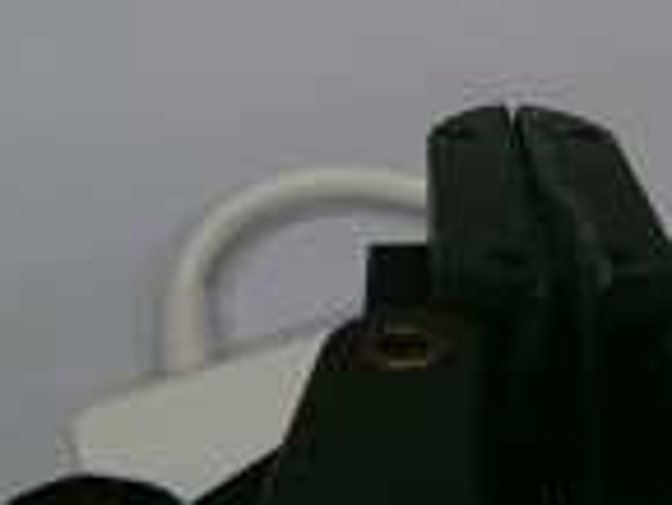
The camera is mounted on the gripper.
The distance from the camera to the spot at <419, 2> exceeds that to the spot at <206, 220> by 0.034 metres.
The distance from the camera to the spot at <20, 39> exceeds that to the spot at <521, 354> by 0.146 metres.
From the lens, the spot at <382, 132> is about 0.223 metres away.
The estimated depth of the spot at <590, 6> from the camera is 0.239 metres.
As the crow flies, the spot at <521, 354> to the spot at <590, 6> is 0.177 metres.
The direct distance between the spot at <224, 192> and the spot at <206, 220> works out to 0.014 metres.
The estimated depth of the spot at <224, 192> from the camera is 0.216 metres.
